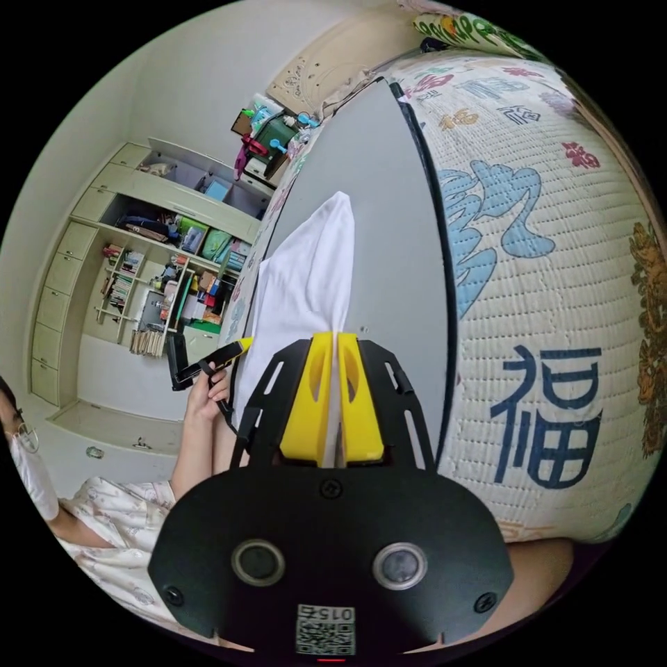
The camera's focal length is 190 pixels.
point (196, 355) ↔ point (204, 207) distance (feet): 6.9
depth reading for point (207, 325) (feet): 8.2
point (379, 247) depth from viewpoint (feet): 0.7
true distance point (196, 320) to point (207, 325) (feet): 0.7
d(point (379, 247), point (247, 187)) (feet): 11.1
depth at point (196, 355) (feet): 7.3
